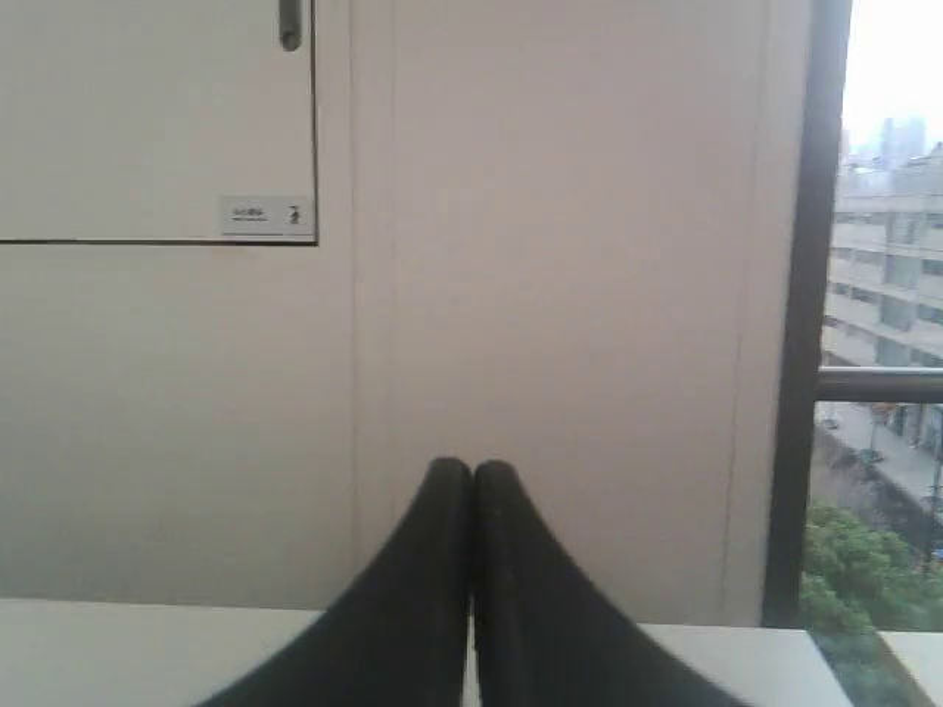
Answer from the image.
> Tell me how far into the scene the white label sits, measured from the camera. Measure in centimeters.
82.8 cm
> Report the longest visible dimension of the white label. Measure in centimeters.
10.7 cm
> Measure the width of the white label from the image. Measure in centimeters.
4.8 cm
